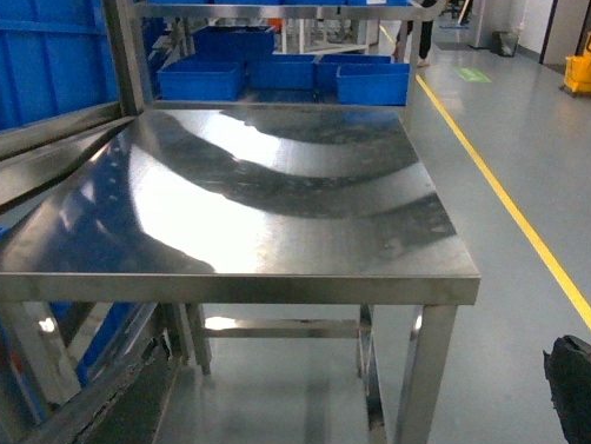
Q: quick check: pixel column 197, row 146 or pixel column 311, row 273 closer to cam?
A: Pixel column 311, row 273
Q: Estimate the distance that separates pixel column 165, row 331 and pixel column 197, row 146. Report lengths in centimetres.
A: 69.0 cm
Q: Quick one: depth of pixel column 261, row 209? Report lengths in centimetres.
A: 63.3 cm
Q: Who's closer to the camera, pixel column 165, row 331 or pixel column 403, row 435?
A: Pixel column 403, row 435
Q: Find which of pixel column 57, row 22 and pixel column 370, row 284 lies farther from the camera.
A: Pixel column 57, row 22
